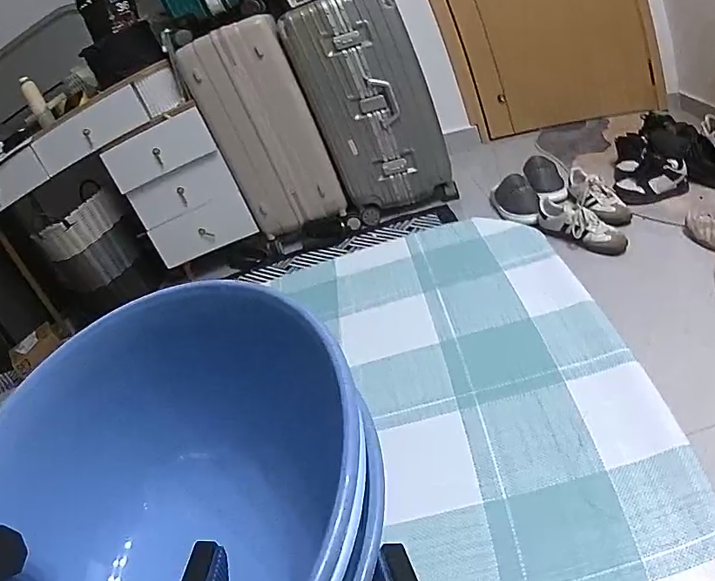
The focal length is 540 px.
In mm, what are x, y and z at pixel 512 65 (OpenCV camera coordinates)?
(643, -956, 2005)

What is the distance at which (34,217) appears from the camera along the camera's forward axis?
1.965 meters

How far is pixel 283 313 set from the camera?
0.163 metres

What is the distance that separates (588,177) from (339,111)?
0.741m

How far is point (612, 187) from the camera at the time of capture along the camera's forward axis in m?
1.513

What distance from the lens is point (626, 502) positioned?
0.236m

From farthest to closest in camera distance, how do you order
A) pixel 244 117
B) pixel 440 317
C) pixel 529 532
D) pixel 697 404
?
pixel 244 117, pixel 697 404, pixel 440 317, pixel 529 532

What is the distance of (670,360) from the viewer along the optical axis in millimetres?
880

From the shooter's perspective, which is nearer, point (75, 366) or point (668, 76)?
point (75, 366)

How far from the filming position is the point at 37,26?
5.312 ft

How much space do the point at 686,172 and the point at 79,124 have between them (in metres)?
1.849

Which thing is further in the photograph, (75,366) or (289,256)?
(289,256)

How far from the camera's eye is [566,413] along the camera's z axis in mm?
300

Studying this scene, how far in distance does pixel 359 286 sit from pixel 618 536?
0.329 m

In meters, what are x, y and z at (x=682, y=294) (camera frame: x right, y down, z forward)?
(0.711, -0.035, 1.016)

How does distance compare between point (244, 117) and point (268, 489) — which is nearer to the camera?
point (268, 489)

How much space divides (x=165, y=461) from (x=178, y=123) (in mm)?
1538

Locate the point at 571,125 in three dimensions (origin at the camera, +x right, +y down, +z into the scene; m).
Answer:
(0.917, -0.750, 2.099)

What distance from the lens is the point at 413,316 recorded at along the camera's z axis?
0.431m

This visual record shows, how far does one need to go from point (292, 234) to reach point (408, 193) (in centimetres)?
40.3

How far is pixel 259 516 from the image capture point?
16.6 centimetres

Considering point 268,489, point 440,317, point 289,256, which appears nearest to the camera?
point 268,489

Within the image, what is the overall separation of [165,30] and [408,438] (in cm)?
157.8
